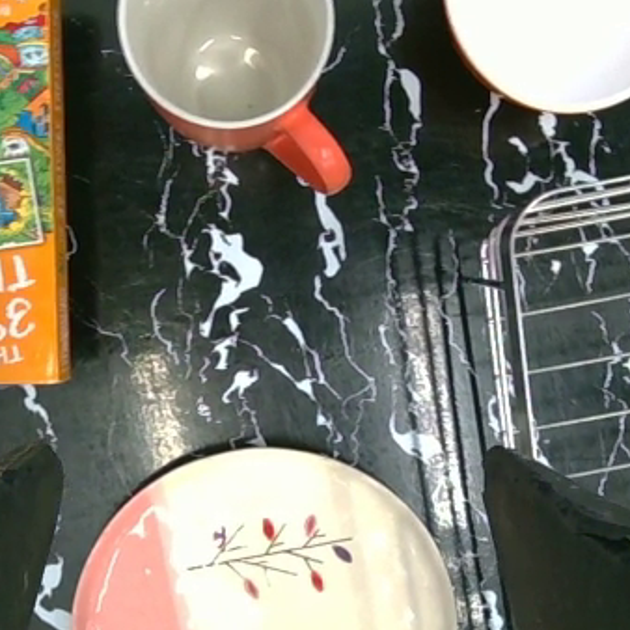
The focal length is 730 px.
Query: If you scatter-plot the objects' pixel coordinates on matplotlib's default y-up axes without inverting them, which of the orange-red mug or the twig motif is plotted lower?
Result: the orange-red mug
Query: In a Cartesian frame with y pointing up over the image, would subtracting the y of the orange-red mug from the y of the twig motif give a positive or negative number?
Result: negative
